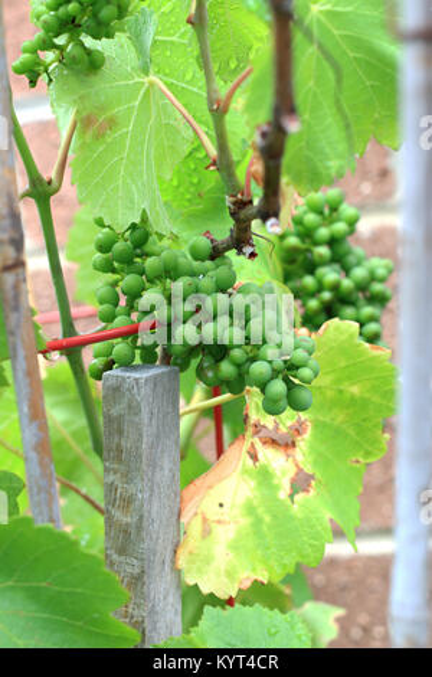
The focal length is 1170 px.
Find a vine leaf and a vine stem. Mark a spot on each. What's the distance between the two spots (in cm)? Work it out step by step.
Vine leaf: pixel (291, 473), depth ≈ 64.9 cm
Vine stem: pixel (58, 278), depth ≈ 66.6 cm
Difference across the image ≈ 17.1 cm
Depth difference = 66.6 − 64.9 = 1.7 cm
Distance = √(difference across the image² + depth difference²) = √(17.1² + 1.7²) = 17.2 cm
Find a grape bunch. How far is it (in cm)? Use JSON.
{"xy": [216, 329], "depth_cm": 57.3}
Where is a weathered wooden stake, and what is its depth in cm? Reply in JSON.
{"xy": [144, 496], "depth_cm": 59.4}
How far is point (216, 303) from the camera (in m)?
0.578
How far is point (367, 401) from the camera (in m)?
0.664
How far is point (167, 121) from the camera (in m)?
0.646
